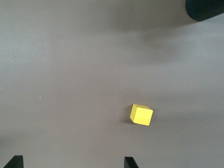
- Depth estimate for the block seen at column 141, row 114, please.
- It's 51.1 centimeters away.
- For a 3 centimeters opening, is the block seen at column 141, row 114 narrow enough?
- no
